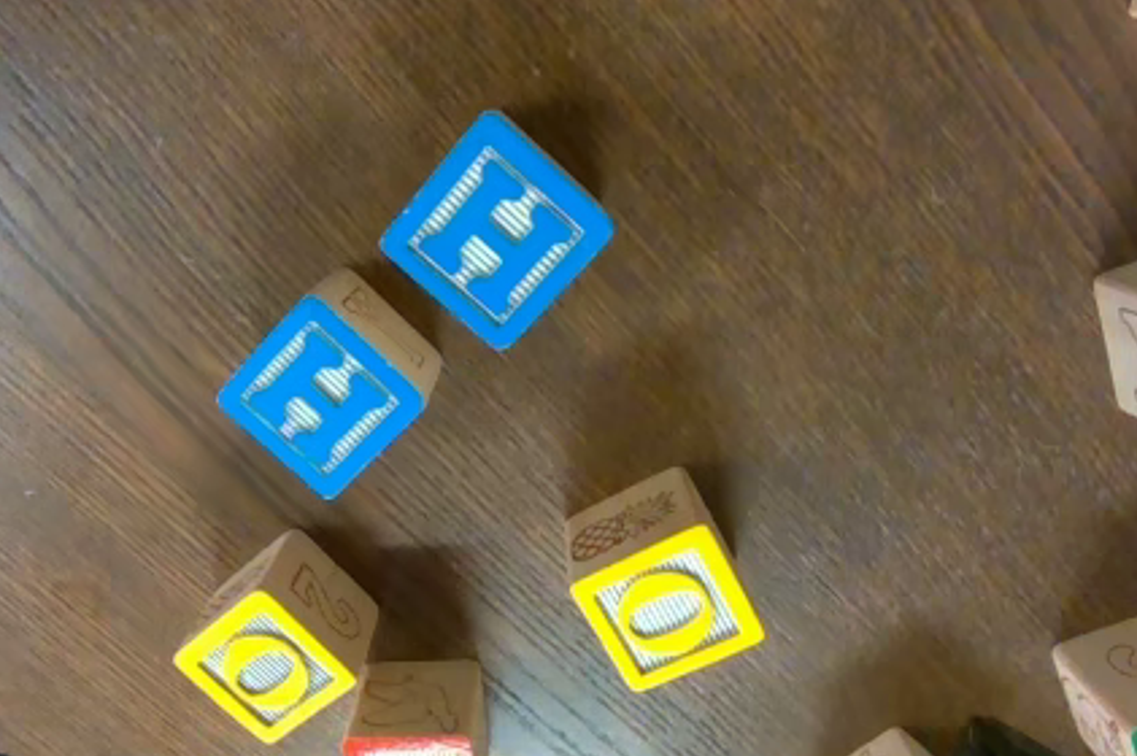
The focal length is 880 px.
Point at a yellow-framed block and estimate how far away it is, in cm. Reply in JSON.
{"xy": [652, 587], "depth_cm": 17.5}
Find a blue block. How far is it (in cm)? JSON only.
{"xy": [314, 395], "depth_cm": 16.6}
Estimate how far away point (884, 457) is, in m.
0.192
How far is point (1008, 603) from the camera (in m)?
0.203
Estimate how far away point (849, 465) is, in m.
0.194
